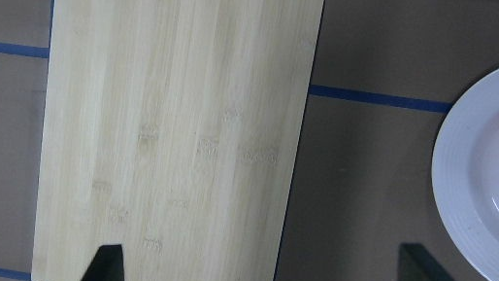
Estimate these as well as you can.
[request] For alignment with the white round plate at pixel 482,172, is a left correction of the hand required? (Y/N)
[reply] N
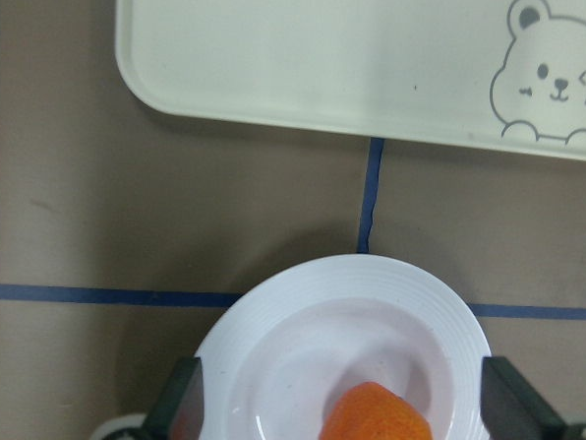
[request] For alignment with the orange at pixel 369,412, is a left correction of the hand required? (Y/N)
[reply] N
